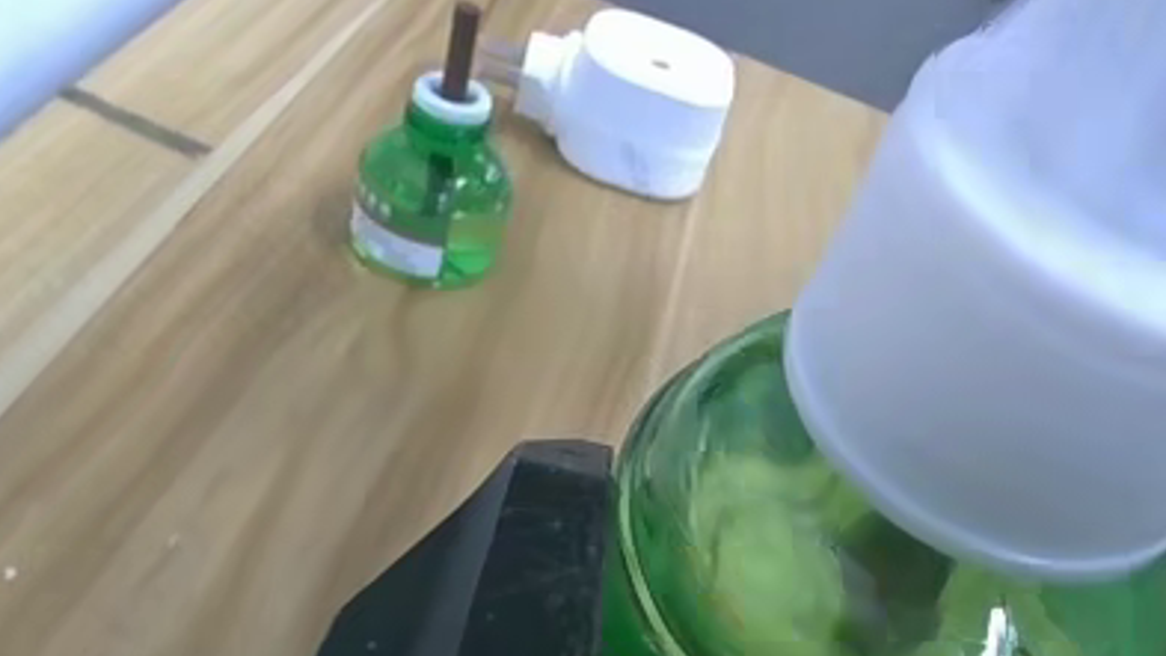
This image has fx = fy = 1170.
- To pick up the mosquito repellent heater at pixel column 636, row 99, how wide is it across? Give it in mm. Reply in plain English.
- The span of the mosquito repellent heater at pixel column 636, row 99 from edge to edge is 73 millimeters.
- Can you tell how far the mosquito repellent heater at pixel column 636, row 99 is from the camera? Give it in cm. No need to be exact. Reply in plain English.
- Looking through the camera, the mosquito repellent heater at pixel column 636, row 99 is about 40 centimeters away.
